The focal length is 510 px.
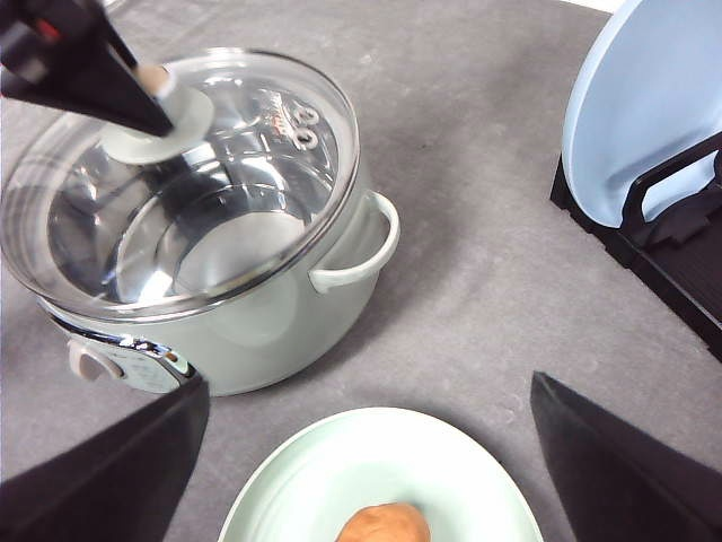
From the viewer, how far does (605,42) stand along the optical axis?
30.8cm

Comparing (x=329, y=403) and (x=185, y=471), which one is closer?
(x=185, y=471)

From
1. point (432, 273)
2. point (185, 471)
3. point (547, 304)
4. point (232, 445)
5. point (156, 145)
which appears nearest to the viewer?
point (185, 471)

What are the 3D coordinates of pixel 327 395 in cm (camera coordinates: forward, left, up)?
(38.9, 3.3, -9.6)

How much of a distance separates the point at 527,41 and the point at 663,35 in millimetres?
270

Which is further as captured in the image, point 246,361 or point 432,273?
point 432,273

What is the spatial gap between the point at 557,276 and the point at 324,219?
0.710 feet

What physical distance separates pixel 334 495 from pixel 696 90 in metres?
0.402

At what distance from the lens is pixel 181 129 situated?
1.022ft

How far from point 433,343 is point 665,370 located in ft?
0.542

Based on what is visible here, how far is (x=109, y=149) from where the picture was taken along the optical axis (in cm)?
31.9

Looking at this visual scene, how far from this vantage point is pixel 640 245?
1.310 ft

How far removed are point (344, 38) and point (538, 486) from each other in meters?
0.551

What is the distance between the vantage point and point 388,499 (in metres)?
0.340

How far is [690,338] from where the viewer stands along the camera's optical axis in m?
0.379

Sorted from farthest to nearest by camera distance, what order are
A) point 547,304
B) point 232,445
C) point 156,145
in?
point 547,304 > point 232,445 > point 156,145

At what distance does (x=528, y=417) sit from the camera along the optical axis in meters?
0.362

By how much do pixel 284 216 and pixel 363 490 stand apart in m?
0.231

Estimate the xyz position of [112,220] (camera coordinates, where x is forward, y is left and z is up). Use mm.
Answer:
(423, 213, 40)

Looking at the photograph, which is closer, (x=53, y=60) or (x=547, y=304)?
(x=53, y=60)

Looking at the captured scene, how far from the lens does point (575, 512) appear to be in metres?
0.105

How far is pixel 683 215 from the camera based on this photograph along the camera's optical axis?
1.358ft

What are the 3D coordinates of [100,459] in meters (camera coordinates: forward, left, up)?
(0.085, 0.045, -0.031)
